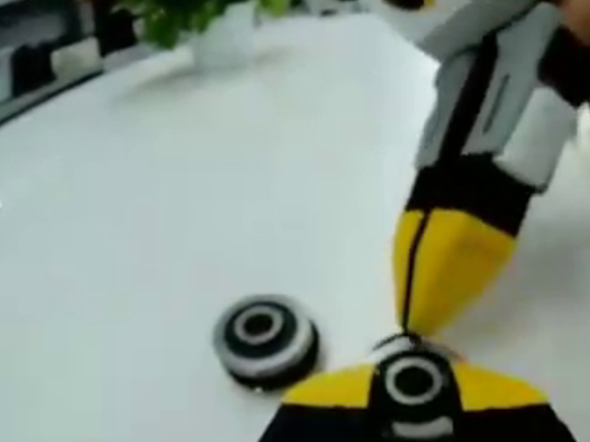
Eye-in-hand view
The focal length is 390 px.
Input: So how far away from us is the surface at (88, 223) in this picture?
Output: 29.3 cm.
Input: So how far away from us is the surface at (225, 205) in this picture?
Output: 28.1 cm.
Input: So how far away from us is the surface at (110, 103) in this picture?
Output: 68.3 cm.
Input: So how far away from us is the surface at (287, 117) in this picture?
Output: 42.5 cm.
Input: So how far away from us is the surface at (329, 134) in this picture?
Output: 36.2 cm.
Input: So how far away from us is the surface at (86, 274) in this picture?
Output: 23.7 cm.
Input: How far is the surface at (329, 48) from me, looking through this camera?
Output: 80.8 cm.
